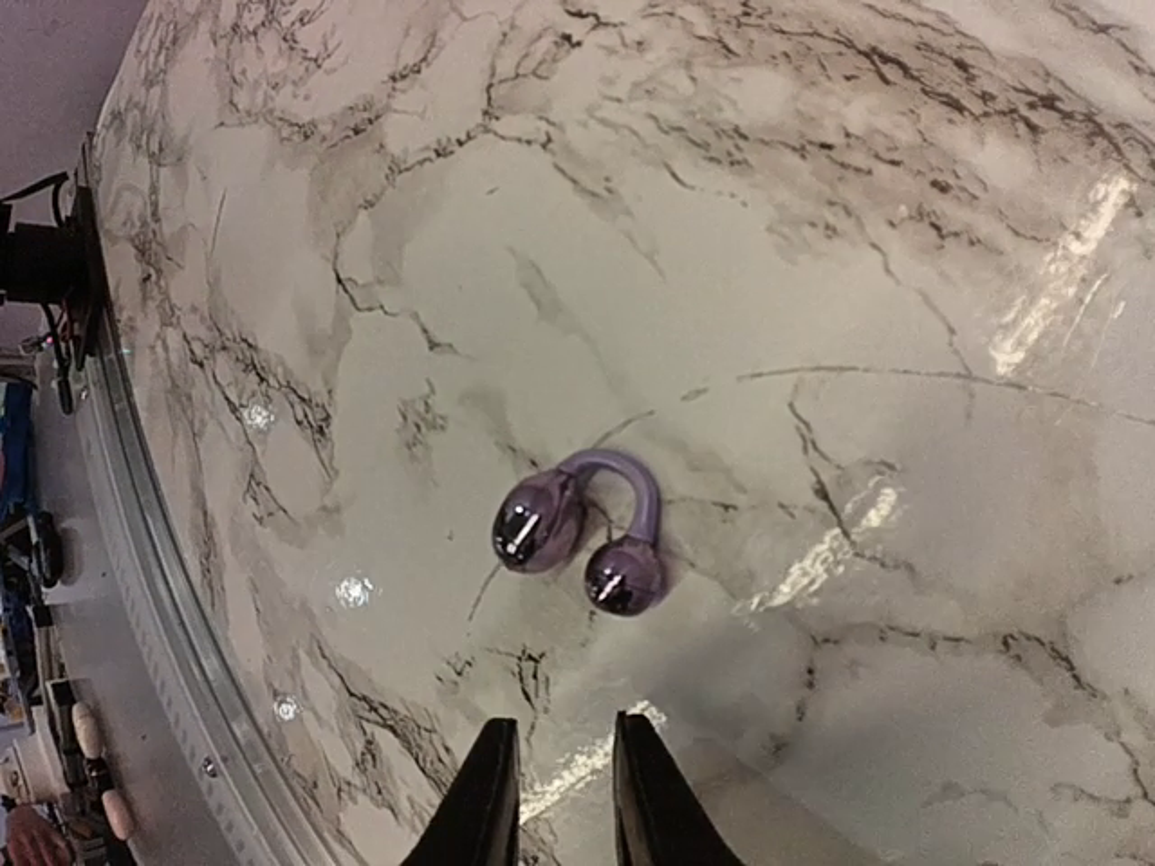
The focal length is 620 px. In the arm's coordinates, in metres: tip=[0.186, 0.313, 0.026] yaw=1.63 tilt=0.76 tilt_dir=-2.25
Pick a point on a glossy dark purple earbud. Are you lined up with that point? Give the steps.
Glossy dark purple earbud: at (544, 513)
Spot straight below the gripper: (619, 711)
Offset right in the image ~ -0.008 m
Offset up in the image ~ 0.039 m
Image right, in the arm's axes = (cos(yaw), sin(yaw)) = (cos(1.63), sin(1.63)) = (-0.059, 0.998)
Image up, in the arm's axes = (-sin(yaw), cos(yaw)) = (-0.998, -0.059)
Move = offset right * image right + offset up * image up = -0.008 * (-0.059, 0.998) + 0.039 * (-0.998, -0.059) = (-0.038, -0.010) m
Goal = tip + move = (0.186, 0.313) + (-0.038, -0.010) = (0.148, 0.303) m
Distance to move = sqrt((-0.038)**2 + (-0.010)**2) = 0.039 m
Lined up (within 0.02 m)? 0.039 >= 0.02, so no
